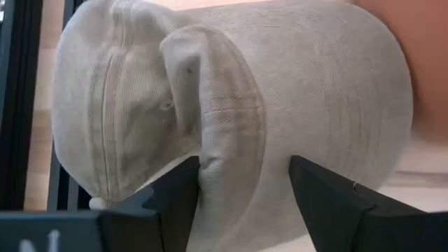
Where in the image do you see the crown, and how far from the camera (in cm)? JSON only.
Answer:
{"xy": [224, 133], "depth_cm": 9.3}

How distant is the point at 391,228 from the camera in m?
0.050

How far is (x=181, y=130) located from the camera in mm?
105

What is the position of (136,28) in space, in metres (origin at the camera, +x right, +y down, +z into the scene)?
(-0.040, -0.045, 0.102)

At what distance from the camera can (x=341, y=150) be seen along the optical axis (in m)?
0.115

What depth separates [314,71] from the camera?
11.1cm

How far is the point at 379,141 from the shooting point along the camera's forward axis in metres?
0.120

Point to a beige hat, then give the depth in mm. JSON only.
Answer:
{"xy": [231, 98], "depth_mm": 96}

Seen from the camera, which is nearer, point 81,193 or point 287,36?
point 287,36

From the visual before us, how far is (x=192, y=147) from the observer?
10.6 cm

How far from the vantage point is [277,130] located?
10.5cm

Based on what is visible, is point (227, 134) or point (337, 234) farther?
point (227, 134)

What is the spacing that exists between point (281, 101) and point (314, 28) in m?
0.044

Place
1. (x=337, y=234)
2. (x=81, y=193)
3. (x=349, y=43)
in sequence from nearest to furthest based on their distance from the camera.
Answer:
(x=337, y=234) < (x=349, y=43) < (x=81, y=193)

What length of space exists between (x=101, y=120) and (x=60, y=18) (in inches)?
4.36

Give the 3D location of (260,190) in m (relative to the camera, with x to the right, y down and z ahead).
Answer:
(0.016, 0.029, 0.108)

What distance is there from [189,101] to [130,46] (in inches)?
1.44

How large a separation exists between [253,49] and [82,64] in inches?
3.04

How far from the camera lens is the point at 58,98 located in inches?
3.86
